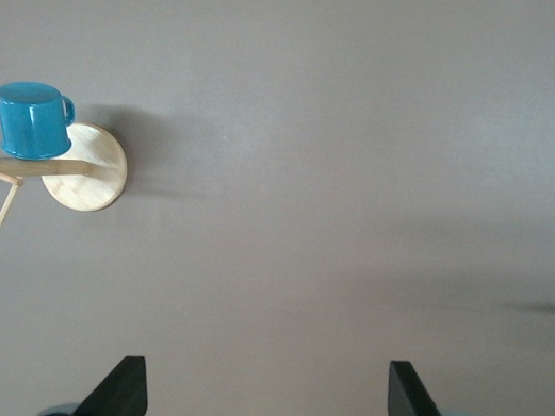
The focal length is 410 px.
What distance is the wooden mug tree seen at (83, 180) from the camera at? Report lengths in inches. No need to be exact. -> It's about 25 inches away.
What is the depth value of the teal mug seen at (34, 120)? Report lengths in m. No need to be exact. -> 0.48 metres, roughly.
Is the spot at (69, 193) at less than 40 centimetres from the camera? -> no
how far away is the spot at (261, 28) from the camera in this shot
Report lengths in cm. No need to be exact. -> Estimated at 59 centimetres.
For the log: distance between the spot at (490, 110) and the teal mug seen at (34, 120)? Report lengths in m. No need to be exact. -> About 0.58 metres apart.
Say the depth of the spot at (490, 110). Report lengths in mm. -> Estimated at 574 millimetres.
